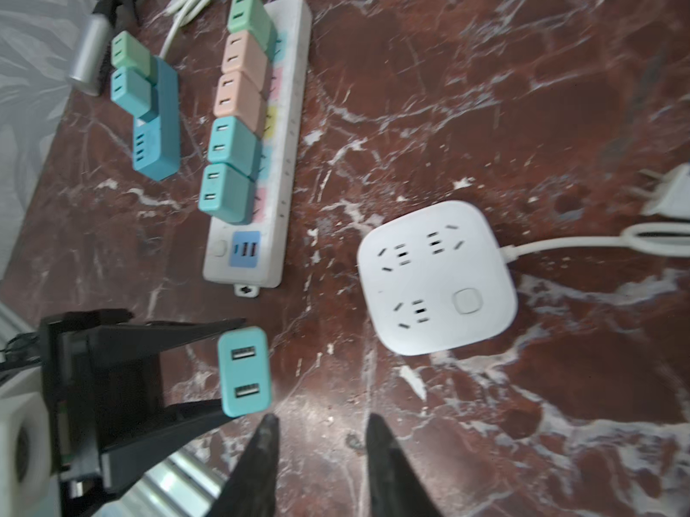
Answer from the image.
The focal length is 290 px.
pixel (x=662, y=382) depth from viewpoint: 200 millimeters.
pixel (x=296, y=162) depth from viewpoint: 314 millimeters.
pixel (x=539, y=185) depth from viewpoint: 240 millimeters.
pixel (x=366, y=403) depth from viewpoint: 248 millimeters.
